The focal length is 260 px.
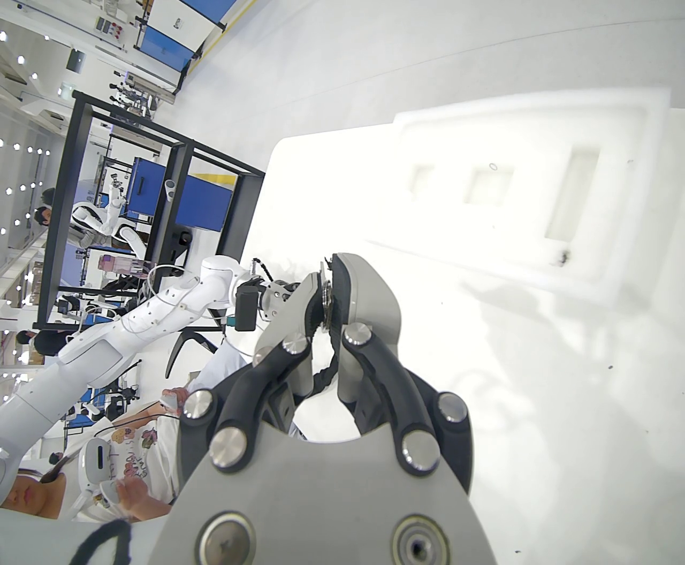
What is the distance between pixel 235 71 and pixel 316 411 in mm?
3835

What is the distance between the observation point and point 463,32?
100.8 cm

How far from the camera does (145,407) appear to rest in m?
0.899

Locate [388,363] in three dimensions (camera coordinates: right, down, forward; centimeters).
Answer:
(1.7, 2.8, 7.6)

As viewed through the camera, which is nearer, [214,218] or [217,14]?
[214,218]

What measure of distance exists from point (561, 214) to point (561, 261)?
0.156ft

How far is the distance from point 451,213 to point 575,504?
0.331m

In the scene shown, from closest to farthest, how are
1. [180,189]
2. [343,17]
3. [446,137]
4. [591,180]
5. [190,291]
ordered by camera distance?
1. [591,180]
2. [446,137]
3. [190,291]
4. [180,189]
5. [343,17]

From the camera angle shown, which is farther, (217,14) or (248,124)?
(217,14)

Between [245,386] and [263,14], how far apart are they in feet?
13.195

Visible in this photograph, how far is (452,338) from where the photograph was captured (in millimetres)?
325

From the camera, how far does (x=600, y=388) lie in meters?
0.218

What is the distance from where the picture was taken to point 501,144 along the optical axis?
282 mm

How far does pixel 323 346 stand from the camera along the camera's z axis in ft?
1.602

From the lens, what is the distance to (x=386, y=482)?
52 mm

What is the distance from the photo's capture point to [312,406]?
486 millimetres

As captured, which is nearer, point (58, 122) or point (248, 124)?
point (248, 124)

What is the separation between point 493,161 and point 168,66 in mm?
6521

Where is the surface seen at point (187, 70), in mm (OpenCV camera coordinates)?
(-2876, -4000, 4795)

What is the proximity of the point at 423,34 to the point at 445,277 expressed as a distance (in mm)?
1439

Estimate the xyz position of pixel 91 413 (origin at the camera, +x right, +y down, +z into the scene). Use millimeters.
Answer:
(-4150, 2449, 4077)

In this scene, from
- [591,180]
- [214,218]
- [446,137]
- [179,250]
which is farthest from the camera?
[179,250]

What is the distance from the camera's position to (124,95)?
4.125 m
